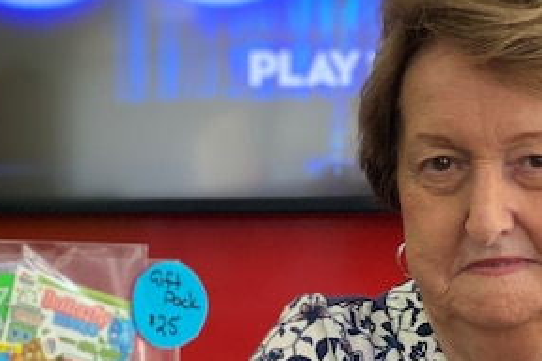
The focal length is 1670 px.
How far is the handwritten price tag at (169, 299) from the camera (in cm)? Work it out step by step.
Opposite edges: (168, 260), (168, 349)
Real span: about 6.5 cm
Span in pixels = 349 - 260 = 89 px
Distance from the camera = focal length * real span / span in pixels = 1670 * 6.5 / 89 = 122.0 cm
